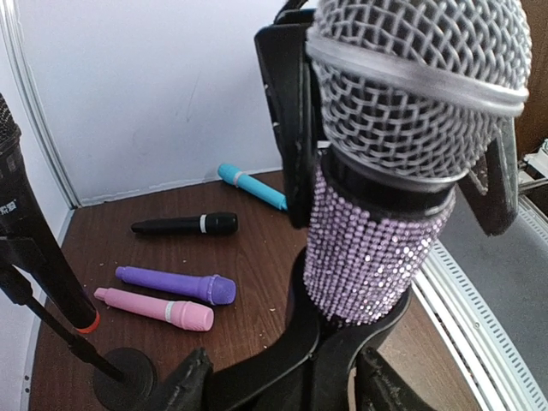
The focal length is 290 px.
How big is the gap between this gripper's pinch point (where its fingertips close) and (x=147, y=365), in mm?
369

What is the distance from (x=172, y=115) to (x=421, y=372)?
0.727 metres

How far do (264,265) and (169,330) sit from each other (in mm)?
204

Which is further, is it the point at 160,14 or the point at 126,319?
the point at 160,14

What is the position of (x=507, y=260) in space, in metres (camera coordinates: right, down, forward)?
(0.499, 0.103, 0.501)

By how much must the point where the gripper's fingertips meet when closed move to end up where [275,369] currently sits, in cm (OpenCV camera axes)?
(-0.3, -0.5, -1.2)

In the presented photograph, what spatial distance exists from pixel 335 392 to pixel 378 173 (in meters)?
0.065

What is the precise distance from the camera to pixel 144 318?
430mm

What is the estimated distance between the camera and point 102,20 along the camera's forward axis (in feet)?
1.439

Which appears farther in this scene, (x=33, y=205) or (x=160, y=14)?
(x=160, y=14)

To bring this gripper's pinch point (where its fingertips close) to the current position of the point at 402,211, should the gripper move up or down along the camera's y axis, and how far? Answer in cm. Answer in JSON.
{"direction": "up", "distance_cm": 5.4}

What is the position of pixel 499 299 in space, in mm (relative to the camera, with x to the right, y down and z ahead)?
(422, 165, 435)

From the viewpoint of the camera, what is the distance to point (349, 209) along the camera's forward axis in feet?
0.253

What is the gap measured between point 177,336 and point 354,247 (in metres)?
0.421

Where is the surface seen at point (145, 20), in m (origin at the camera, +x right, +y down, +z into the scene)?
(-0.291, -0.412, 0.471)

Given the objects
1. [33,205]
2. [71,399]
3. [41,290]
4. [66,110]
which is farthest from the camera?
[66,110]

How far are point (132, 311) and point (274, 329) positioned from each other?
0.239 m

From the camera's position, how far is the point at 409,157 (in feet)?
0.207

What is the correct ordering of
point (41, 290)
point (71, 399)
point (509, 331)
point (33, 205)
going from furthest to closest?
point (41, 290) > point (509, 331) > point (71, 399) > point (33, 205)

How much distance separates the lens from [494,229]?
0.080 m

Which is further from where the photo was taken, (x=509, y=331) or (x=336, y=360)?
(x=509, y=331)

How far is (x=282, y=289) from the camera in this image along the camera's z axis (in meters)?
0.481

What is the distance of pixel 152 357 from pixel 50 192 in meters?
0.521

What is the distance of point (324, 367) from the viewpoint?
81 mm

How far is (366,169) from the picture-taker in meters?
0.070

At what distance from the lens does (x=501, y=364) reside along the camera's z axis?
1.116ft

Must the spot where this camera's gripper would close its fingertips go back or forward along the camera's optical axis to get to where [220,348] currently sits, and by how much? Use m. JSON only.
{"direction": "forward", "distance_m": 0.305}
